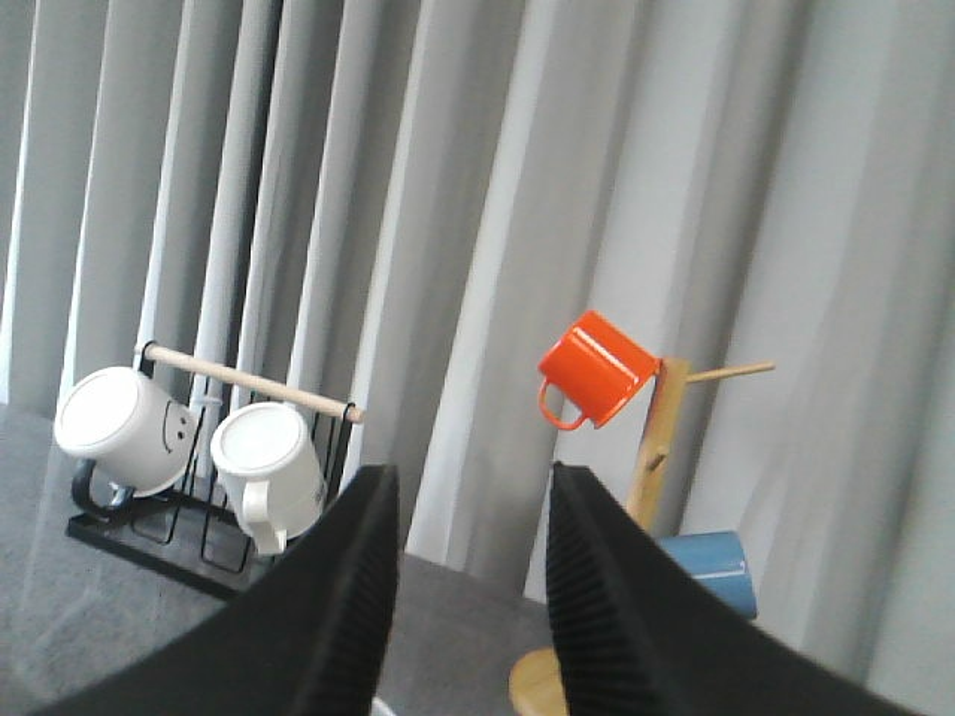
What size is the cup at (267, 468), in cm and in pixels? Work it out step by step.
True span ≈ 11.4 cm
Edges: (248, 407), (290, 537)
Span in pixels = √((290 - 248)² + (537 - 407)²) = 137 px
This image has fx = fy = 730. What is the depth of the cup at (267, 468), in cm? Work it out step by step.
Depth = focal length · true span / span in pixels = 730 · 11.4 / 137 = 60.7 cm
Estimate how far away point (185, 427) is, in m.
0.671
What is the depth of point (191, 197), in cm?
87.7
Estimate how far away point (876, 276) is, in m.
0.629
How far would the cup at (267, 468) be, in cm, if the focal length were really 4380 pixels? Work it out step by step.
Depth = focal length · true span / span in pixels = 4380 · 11.4 / 137 = 364.5 cm
